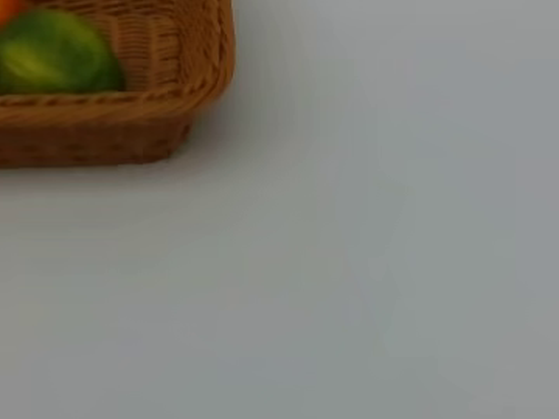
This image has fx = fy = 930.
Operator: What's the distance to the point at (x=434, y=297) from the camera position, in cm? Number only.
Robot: 47.7
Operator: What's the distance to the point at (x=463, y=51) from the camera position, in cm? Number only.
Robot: 62.0
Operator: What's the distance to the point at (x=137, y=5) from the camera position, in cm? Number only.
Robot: 63.3
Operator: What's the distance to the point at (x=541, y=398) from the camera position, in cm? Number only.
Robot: 43.7
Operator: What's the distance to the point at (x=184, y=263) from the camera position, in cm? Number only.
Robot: 49.1
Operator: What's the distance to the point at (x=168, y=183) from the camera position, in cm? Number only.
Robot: 53.3
